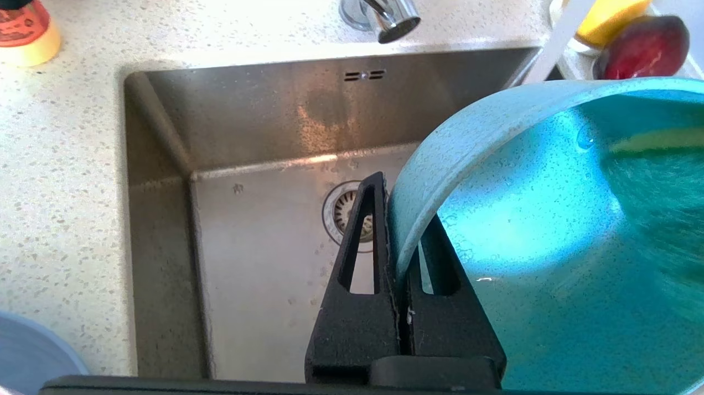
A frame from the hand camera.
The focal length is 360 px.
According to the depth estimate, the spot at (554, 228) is 16.3 centimeters from the camera.
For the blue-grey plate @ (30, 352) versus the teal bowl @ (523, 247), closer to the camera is the teal bowl.
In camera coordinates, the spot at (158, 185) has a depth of 37.6 centimeters.
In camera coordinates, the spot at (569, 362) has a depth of 14.9 centimeters.
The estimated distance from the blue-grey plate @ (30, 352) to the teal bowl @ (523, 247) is 28.9 centimeters.
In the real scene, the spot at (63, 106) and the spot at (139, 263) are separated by 15.3 centimeters, point to point.
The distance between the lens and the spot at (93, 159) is 29.1 centimeters.
